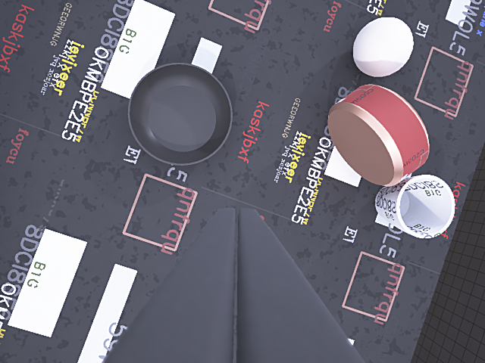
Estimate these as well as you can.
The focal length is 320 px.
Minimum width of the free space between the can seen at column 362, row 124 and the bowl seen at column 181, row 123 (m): 0.08m
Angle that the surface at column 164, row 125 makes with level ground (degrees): 0 deg
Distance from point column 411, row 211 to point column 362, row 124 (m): 0.13m
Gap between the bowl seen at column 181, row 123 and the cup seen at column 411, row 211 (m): 0.15m
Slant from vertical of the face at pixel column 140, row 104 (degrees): 38 deg
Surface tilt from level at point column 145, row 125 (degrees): 42 deg
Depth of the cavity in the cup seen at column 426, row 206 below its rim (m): 0.04m
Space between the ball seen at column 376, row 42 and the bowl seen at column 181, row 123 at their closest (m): 0.12m
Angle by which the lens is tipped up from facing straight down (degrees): 7 deg
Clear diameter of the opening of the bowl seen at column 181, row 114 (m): 0.08m
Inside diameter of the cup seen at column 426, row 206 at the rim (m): 0.05m
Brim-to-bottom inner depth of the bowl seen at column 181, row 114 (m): 0.02m
